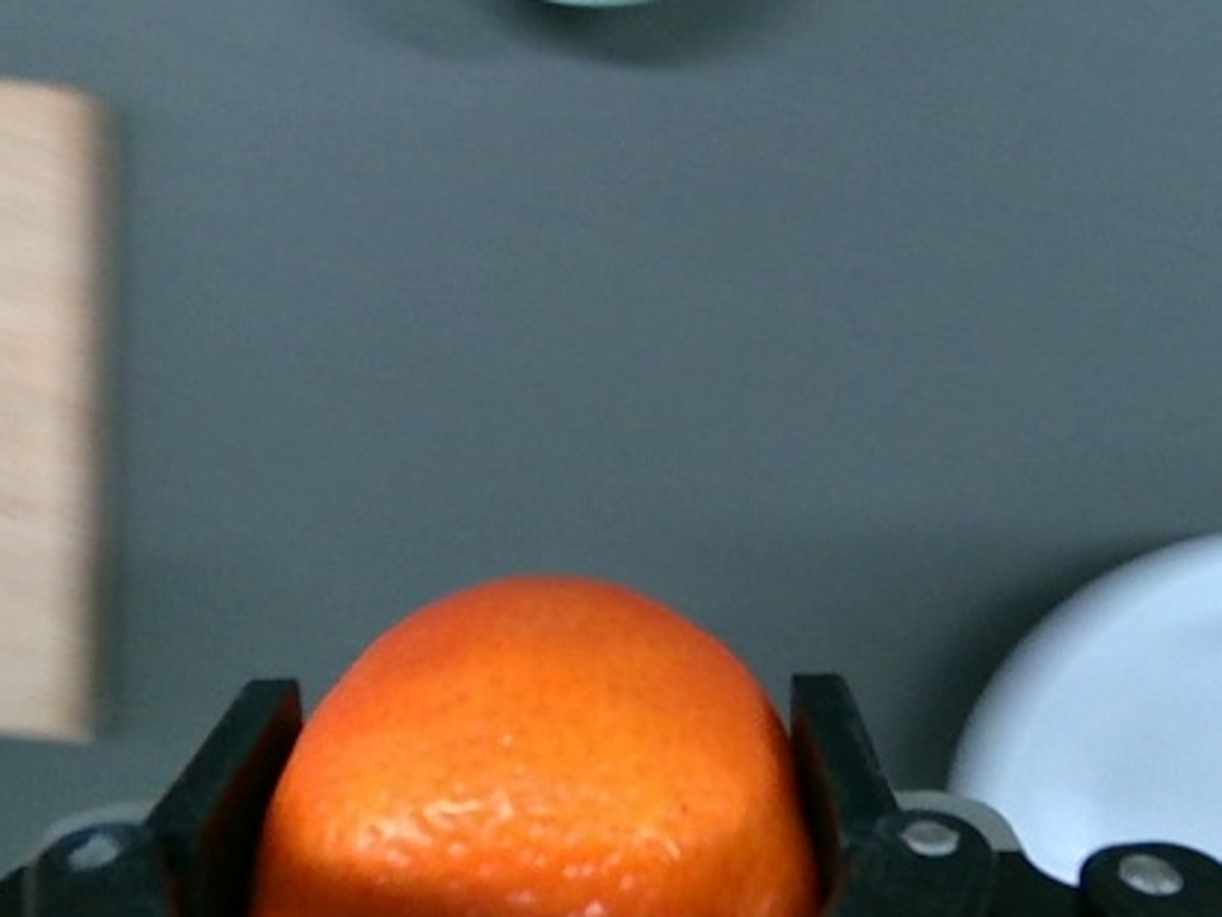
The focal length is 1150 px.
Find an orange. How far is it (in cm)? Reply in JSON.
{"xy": [537, 817], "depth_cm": 11.6}
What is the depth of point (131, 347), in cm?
41.3
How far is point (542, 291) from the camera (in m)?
0.408
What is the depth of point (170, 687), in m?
0.433
